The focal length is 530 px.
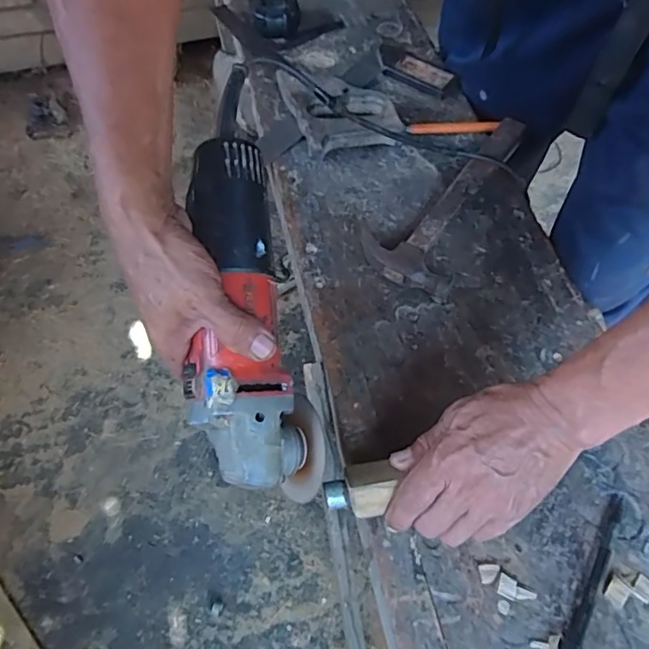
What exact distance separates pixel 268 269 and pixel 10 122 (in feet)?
3.990

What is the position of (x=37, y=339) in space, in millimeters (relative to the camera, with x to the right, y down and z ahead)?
(-557, 29, 1022)

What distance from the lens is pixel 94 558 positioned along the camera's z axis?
2.653ft

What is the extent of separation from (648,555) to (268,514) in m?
0.580

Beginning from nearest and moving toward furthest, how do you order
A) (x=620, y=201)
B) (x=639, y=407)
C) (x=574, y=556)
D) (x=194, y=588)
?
(x=639, y=407) → (x=574, y=556) → (x=620, y=201) → (x=194, y=588)

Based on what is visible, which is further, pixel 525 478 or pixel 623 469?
pixel 623 469

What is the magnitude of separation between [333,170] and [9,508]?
746 mm

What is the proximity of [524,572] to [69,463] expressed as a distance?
77.0 centimetres

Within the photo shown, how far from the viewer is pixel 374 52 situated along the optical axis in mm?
729

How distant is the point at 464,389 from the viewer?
460 millimetres

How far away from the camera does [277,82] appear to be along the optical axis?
65.0 cm

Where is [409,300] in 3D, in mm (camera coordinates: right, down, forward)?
(80, -23, 506)

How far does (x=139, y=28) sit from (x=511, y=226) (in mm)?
399

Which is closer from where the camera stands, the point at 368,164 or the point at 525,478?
the point at 525,478

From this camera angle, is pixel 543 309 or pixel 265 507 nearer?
pixel 543 309

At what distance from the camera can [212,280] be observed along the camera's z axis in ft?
1.098

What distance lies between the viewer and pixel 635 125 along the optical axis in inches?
17.12

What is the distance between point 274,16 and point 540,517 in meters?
0.684

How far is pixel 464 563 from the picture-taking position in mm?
380

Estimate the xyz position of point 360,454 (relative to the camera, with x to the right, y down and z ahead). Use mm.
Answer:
(28, 104, 424)

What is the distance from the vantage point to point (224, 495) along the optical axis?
86.0cm

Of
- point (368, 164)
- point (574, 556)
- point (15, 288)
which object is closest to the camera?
point (574, 556)

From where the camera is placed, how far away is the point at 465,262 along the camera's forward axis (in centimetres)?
53.4
